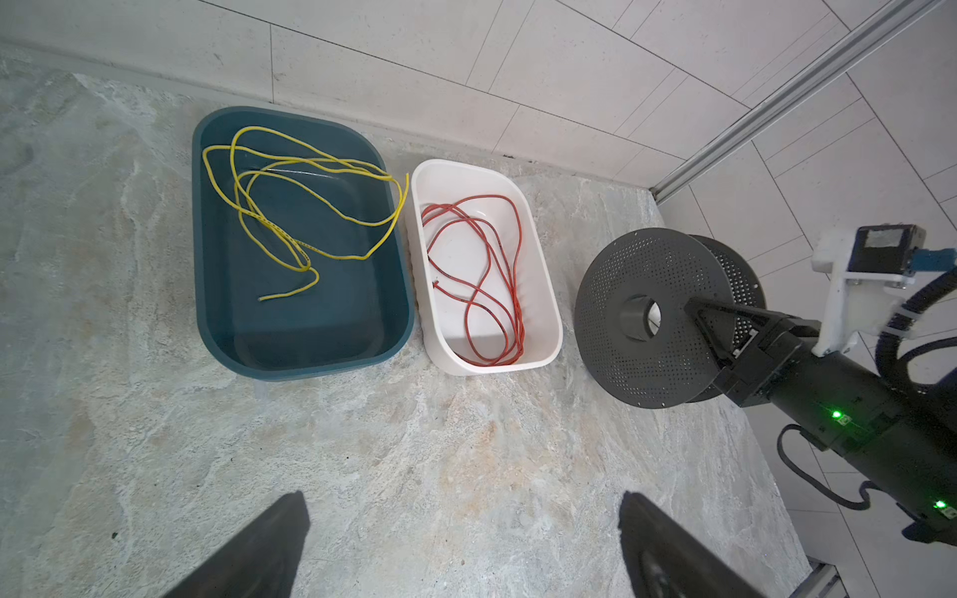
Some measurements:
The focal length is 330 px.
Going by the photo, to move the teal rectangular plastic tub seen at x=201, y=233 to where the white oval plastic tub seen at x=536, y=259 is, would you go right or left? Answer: right
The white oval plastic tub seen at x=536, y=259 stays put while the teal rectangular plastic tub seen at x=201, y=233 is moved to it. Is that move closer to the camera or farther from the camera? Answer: farther
